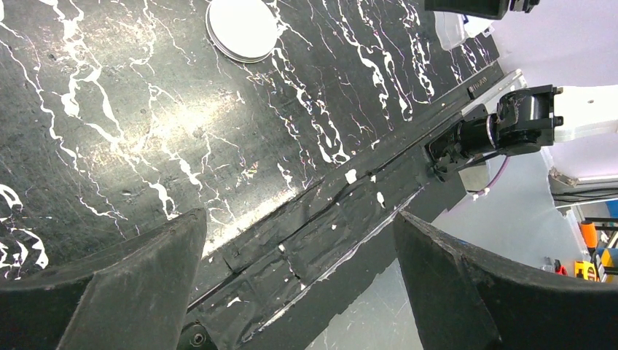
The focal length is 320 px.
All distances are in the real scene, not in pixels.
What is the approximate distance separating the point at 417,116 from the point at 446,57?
6.03 inches

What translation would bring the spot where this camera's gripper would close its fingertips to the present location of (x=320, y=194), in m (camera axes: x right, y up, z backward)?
(0.024, -0.003, -0.255)

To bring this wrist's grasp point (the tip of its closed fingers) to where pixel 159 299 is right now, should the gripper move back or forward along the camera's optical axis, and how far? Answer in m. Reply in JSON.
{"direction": "back", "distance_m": 0.047}

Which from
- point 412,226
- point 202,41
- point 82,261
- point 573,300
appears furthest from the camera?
point 202,41

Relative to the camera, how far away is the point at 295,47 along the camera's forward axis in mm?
407

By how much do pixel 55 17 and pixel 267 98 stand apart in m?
0.211

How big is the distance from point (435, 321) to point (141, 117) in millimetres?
305

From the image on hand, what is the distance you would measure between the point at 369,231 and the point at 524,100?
11.19 inches

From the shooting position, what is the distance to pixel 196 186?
1.063ft

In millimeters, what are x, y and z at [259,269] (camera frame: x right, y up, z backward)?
(-49, -102, -352)

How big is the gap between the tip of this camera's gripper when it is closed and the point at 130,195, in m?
0.215

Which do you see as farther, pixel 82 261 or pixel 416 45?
pixel 416 45

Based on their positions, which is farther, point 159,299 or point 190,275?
point 190,275

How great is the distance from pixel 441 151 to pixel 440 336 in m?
0.471

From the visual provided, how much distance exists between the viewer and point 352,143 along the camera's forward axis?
17.12 inches

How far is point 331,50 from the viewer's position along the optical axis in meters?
0.438

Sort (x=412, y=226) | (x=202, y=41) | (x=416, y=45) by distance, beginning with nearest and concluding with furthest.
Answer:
(x=412, y=226), (x=202, y=41), (x=416, y=45)

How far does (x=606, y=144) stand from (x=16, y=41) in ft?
3.107

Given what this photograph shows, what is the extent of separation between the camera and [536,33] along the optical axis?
0.636 metres

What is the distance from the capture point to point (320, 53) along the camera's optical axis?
42.6 centimetres

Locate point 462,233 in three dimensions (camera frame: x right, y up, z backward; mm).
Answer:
(270, -94, -532)

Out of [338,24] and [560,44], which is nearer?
[338,24]

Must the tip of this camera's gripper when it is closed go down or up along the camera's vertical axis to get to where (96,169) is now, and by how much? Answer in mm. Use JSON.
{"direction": "up", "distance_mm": 25}

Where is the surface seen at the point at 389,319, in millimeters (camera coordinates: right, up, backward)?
(118, -194, -429)

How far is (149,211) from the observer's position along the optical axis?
300 millimetres

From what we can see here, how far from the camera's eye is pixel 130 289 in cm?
8.5

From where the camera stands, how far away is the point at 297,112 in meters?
0.397
